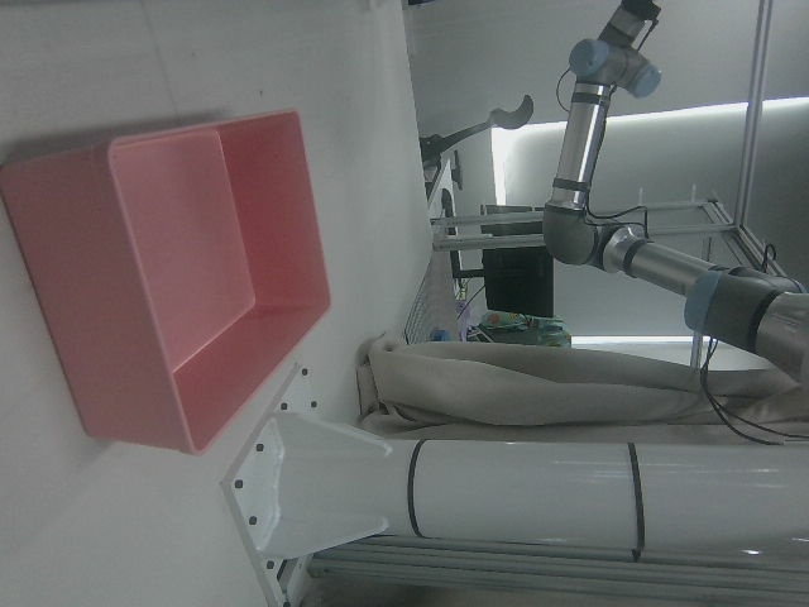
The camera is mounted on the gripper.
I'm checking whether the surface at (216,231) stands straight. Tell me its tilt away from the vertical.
90 degrees.
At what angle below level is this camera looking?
14 degrees.
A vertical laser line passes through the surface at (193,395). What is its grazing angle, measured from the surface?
1 degree.
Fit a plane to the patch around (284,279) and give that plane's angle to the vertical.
0 degrees.
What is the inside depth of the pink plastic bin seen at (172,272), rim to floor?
9.9 cm.
